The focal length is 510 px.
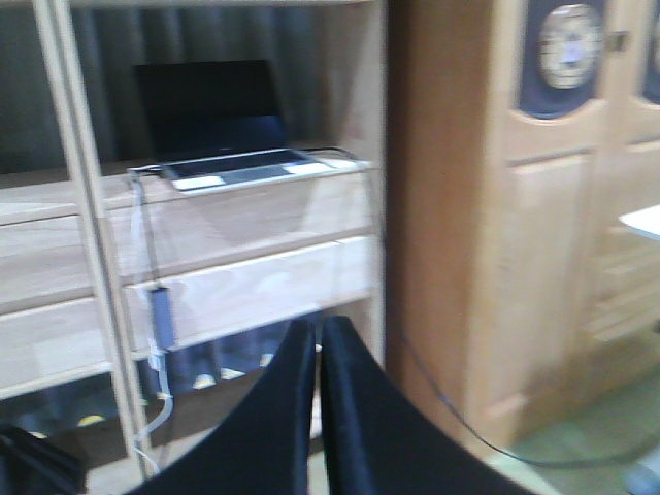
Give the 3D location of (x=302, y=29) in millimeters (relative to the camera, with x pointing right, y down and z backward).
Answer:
(-38, -500, -1300)

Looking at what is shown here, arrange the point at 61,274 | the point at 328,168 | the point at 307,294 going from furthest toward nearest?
the point at 307,294 → the point at 328,168 → the point at 61,274

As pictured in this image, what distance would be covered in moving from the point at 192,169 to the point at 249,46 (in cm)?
42.6

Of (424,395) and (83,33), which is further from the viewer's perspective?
(424,395)

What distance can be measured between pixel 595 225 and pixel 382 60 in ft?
2.197

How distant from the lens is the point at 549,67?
3.326 feet

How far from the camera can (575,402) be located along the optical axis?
4.709 feet

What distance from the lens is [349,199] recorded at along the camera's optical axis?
1.091 meters

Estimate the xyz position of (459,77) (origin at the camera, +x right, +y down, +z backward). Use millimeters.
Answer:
(280, -294, -1015)

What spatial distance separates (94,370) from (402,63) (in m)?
0.895

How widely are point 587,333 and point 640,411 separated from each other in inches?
12.45

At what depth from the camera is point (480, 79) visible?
97.5cm

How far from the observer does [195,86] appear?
43.70 inches

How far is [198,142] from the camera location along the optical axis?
1098 millimetres

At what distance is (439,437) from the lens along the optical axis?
0.235 feet

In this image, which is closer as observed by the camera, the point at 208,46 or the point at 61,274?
the point at 61,274

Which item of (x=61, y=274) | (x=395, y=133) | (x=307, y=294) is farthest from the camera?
(x=395, y=133)

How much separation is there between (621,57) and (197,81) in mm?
918

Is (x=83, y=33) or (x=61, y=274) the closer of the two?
(x=61, y=274)

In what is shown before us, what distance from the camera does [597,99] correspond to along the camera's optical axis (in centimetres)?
111.3

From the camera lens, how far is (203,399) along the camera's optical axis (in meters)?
1.389

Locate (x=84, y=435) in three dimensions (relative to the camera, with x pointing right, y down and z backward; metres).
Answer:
(-0.569, 0.510, -1.258)

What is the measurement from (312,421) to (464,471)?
3.5cm
